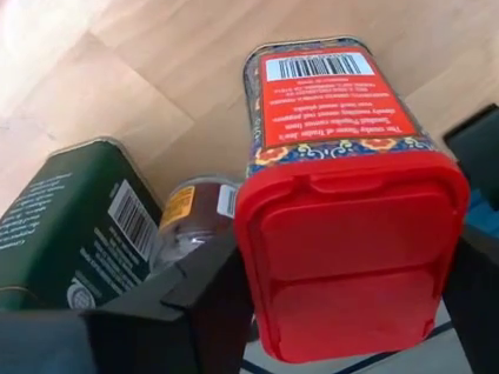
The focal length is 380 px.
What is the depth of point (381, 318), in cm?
9.3
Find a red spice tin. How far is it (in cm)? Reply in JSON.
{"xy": [354, 192], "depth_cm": 7.1}
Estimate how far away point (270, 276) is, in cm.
8.1
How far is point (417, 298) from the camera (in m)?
0.089
